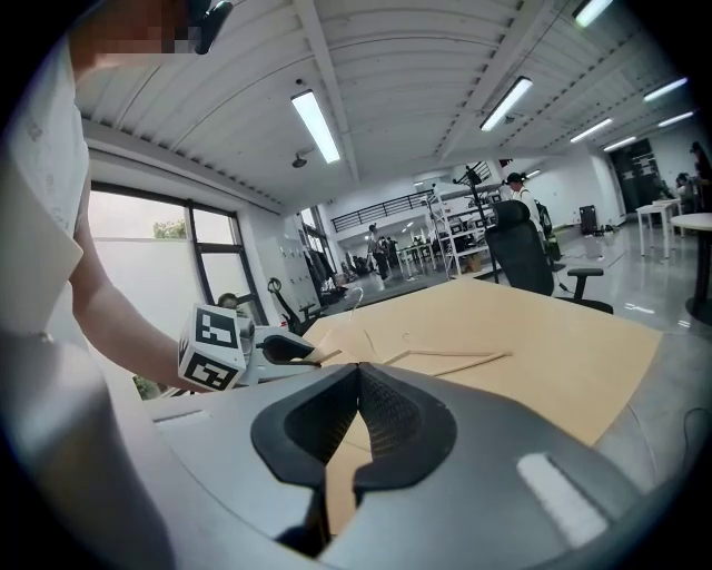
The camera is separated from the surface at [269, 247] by 2.4 metres.
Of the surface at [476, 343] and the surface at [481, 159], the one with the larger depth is the surface at [481, 159].
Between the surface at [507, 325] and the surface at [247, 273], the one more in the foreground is the surface at [507, 325].
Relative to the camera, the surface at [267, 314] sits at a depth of 2.6 metres.
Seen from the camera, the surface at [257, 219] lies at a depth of 2.7 metres.
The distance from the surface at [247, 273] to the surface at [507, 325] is 3.1 metres.
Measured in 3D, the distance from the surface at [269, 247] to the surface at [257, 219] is 0.7 metres.
